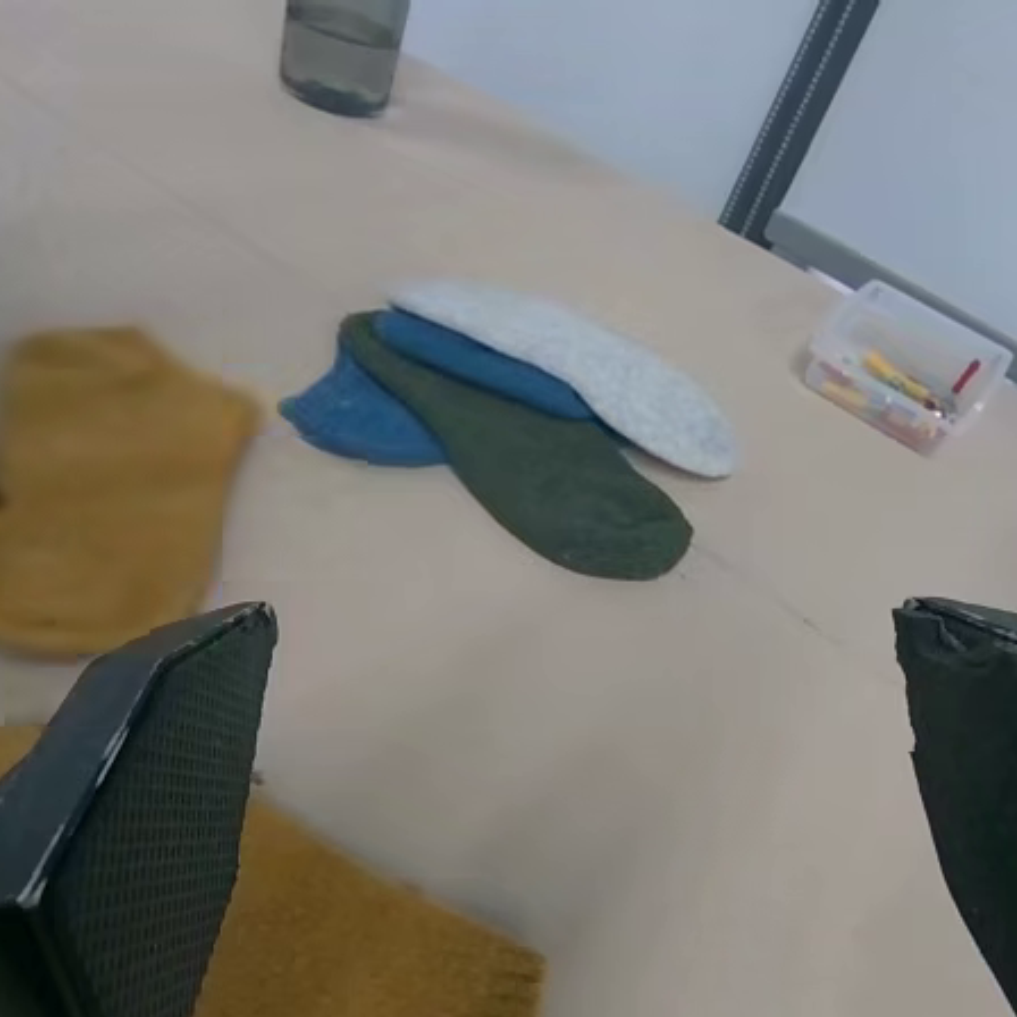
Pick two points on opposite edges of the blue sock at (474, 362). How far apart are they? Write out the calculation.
Physical span: about 10.0 cm
Endpoints: (376, 322), (588, 410)
Span in the image = sqrt((588 - 376)^2 + (410 - 322)^2) = 230 px
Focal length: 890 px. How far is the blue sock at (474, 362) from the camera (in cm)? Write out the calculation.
Depth = focal length * physical span / span in the image = 890 * 10.0 / 230 = 38.7 cm
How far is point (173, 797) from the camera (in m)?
0.074
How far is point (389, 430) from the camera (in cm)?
36.0
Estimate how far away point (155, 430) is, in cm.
32.0
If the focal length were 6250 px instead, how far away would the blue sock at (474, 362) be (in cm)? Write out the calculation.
Depth = focal length * physical span / span in the image = 6250 * 10.0 / 230 = 271.7 cm
